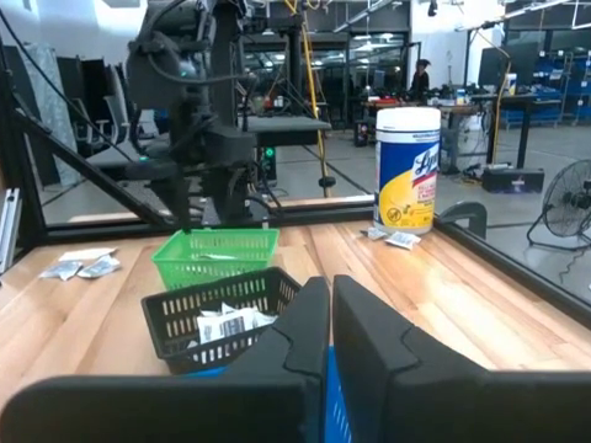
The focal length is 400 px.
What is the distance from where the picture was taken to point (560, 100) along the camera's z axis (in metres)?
4.45

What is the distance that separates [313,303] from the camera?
0.08m

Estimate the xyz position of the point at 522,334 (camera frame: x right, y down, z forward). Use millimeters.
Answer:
(240, 119, 416)

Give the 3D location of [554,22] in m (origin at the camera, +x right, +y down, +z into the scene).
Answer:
(2.781, -2.130, 4.222)

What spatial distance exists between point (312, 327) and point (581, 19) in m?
5.54

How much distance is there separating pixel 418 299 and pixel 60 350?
0.41m

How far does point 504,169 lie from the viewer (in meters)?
3.39

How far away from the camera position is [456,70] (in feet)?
14.82

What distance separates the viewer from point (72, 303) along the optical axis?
51.2cm

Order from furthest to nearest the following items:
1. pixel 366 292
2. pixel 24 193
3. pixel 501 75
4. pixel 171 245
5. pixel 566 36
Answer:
pixel 566 36 → pixel 501 75 → pixel 24 193 → pixel 171 245 → pixel 366 292

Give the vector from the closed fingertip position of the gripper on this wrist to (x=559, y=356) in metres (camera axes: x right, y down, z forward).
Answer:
(0.245, 0.111, 0.271)

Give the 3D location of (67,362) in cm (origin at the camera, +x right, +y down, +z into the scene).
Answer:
(-22.9, 14.2, 39.6)

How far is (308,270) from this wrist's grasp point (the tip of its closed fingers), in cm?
47.8

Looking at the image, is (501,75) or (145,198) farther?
(501,75)

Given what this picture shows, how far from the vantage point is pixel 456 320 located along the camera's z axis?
446mm

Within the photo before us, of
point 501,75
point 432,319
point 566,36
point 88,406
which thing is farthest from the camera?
point 566,36

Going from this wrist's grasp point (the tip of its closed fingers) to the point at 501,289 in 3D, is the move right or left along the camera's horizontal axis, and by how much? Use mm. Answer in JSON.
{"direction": "right", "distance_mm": 254}

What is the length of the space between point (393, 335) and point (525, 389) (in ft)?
0.12

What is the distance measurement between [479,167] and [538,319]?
3611 millimetres

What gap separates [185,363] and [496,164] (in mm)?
4000

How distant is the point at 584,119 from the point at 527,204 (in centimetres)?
226.2

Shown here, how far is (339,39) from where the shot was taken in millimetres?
4433

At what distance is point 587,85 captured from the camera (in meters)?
4.36

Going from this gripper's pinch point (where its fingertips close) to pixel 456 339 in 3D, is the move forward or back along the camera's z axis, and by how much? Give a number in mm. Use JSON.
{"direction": "forward", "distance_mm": 304}

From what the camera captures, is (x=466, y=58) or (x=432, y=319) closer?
(x=432, y=319)

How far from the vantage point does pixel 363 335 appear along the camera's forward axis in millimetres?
73

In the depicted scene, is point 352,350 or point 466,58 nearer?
point 352,350
